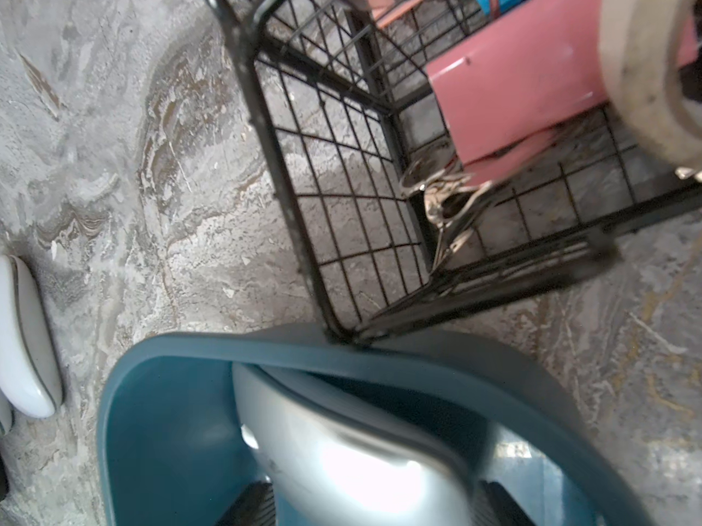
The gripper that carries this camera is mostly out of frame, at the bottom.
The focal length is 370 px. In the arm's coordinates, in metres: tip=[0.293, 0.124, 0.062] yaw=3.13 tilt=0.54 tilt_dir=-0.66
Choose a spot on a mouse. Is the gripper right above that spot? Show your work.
Mouse: at (356, 451)
Spot straight below the gripper: (383, 495)
Offset right in the picture ≈ -0.007 m
Offset up in the picture ≈ 0.010 m
Picture right, in the arm's axes = (cos(yaw), sin(yaw)) = (cos(3.13), sin(3.13)) = (-1.000, 0.012)
Picture up, in the arm's axes = (-sin(yaw), cos(yaw)) = (-0.012, -1.000)
Move = offset right · picture right + offset up · picture up = -0.007 · (-1.000, 0.012) + 0.010 · (-0.012, -1.000) = (0.007, -0.010) m
Goal = tip + move = (0.293, 0.124) + (0.007, -0.010) = (0.300, 0.114) m
Length of the move = √(0.007² + (-0.010)²) = 0.012 m
Lined up (within 0.02 m)? 0.012 < 0.02, so yes
